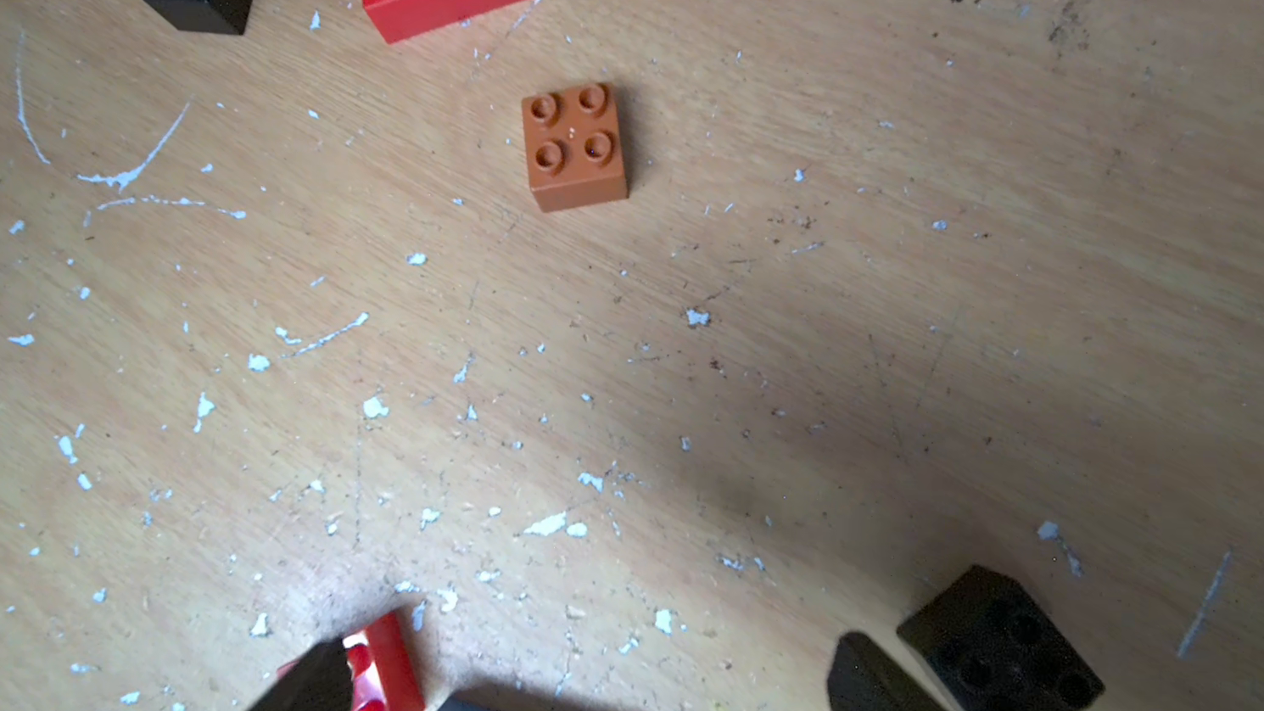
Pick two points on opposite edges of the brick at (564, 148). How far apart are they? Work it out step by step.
Real span ≈ 3.1 cm
Edge pixels: (526, 154), (621, 140)
Span in the image = √((621 - 526)² + (154 - 140)²) = 96 px
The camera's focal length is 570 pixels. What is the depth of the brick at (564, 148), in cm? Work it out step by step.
Distance = focal length × real span / span in the image = 570 × 3.1 / 96 = 18.4 cm
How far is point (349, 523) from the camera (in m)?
0.198
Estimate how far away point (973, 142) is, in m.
0.189
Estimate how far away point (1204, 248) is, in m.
0.174
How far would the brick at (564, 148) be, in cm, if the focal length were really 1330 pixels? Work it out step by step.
Distance = focal length × real span / span in the image = 1330 × 3.1 / 96 = 42.9 cm
